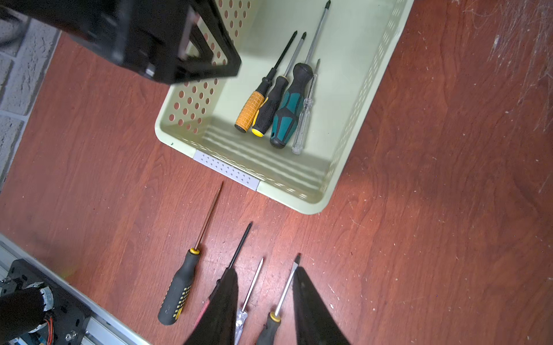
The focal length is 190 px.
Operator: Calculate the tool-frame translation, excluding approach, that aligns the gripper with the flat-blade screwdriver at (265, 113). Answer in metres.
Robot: right by 0.001 m and up by 0.032 m
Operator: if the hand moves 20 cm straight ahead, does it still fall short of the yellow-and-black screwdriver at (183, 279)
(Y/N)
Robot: N
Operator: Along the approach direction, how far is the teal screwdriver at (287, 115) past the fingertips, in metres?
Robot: 0.186 m
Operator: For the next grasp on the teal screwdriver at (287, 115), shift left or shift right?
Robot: right
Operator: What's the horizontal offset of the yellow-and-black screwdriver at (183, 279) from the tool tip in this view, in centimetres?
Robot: left by 11.1 cm
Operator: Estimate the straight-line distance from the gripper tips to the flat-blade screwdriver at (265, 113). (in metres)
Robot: 0.204 m
